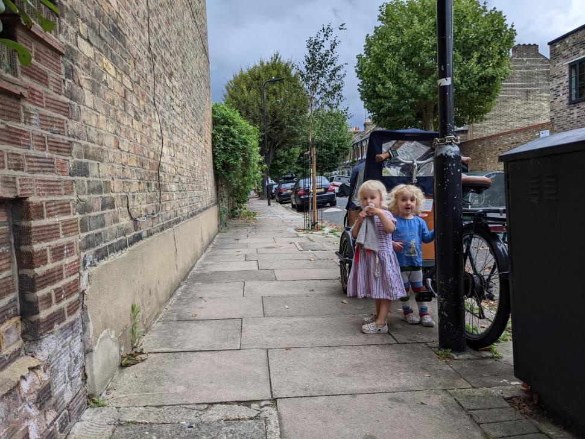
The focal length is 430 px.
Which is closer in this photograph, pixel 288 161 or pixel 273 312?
pixel 273 312

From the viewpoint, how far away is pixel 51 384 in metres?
2.16

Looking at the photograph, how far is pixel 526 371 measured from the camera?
2527mm

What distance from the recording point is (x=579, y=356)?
6.89 feet

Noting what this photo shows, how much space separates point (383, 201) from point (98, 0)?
109 inches

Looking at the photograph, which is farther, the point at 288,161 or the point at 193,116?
the point at 288,161

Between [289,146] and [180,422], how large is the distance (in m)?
32.6

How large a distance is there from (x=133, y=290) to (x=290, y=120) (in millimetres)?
28184

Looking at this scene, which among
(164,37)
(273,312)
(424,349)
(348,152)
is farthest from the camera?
(348,152)

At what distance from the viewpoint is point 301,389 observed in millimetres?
2875

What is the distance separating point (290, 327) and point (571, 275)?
257cm

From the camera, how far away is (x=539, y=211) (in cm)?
237

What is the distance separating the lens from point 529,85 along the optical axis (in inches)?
1297

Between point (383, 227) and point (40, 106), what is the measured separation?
9.07 feet

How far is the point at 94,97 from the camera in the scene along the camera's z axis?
2.96m

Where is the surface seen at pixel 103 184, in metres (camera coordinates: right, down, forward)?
(-1.34, -0.25, 3.04)

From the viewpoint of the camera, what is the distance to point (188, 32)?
8055 mm

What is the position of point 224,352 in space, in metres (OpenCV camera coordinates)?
(-0.56, 1.09, 3.51)

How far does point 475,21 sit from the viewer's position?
73.3 ft

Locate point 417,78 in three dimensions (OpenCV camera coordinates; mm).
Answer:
(6625, -7487, 22719)

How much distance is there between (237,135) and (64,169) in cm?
1019

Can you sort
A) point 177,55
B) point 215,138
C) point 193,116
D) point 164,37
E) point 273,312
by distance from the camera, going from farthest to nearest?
1. point 215,138
2. point 193,116
3. point 177,55
4. point 164,37
5. point 273,312

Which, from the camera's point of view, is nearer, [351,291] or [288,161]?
[351,291]
